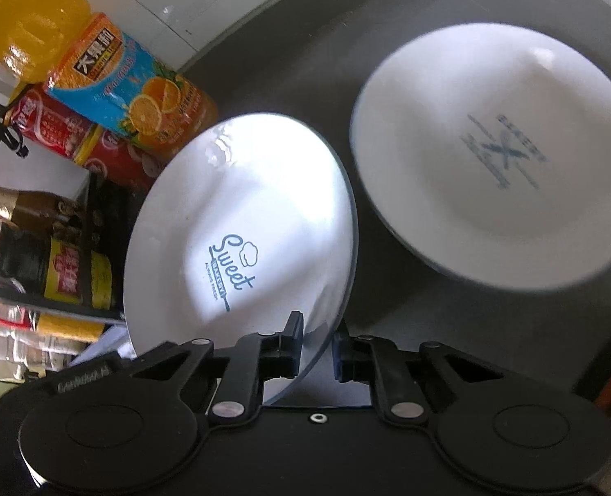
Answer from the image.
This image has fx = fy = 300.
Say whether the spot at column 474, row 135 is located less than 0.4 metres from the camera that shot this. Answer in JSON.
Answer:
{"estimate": true}
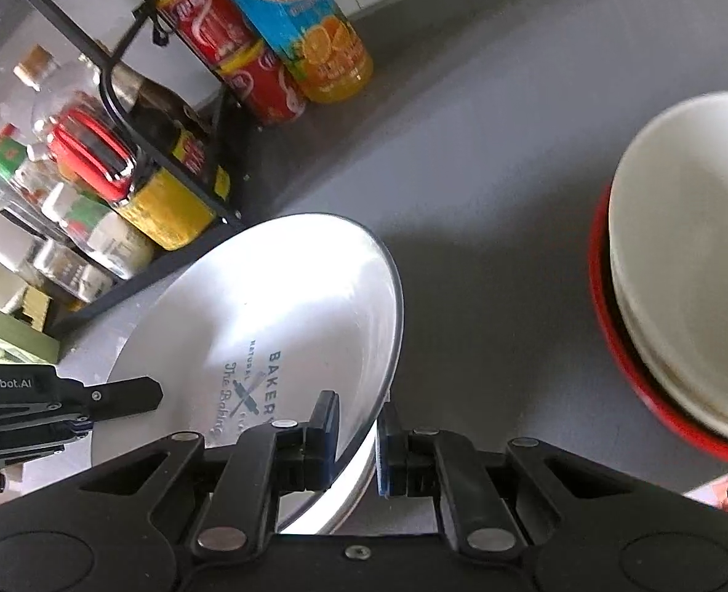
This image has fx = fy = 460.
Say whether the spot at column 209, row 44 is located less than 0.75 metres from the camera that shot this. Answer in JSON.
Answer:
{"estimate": true}
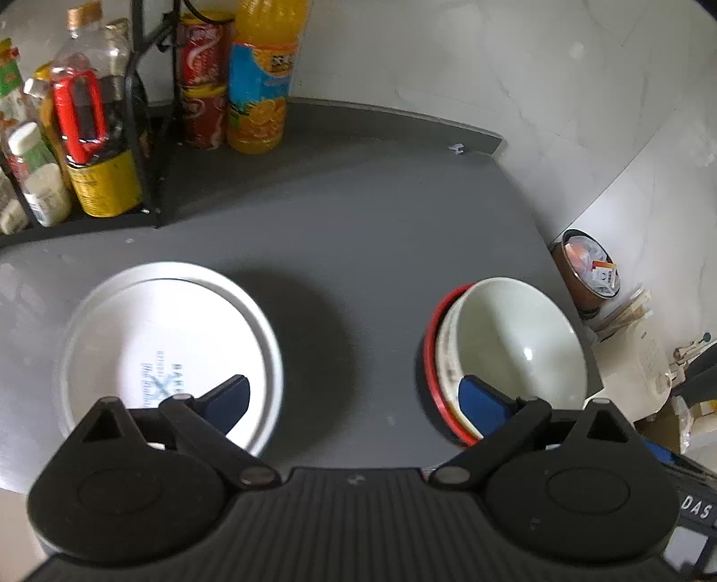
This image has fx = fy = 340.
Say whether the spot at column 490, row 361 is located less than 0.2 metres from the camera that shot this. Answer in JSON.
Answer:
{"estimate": false}
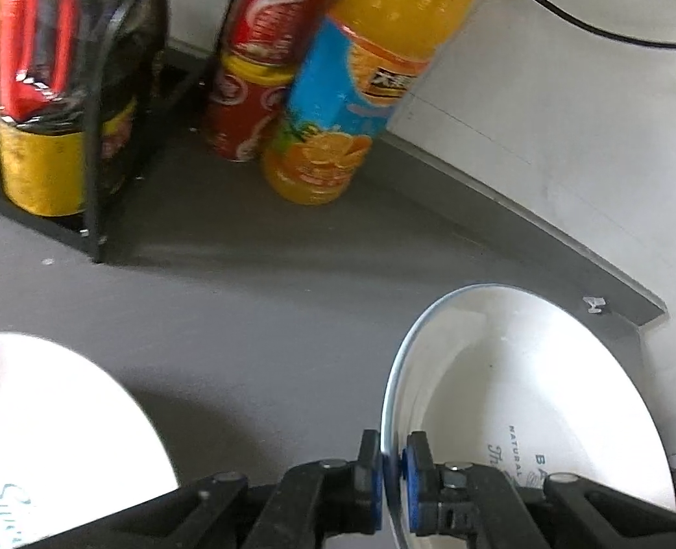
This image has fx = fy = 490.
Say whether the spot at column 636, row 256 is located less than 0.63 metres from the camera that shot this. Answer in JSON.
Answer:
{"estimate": true}
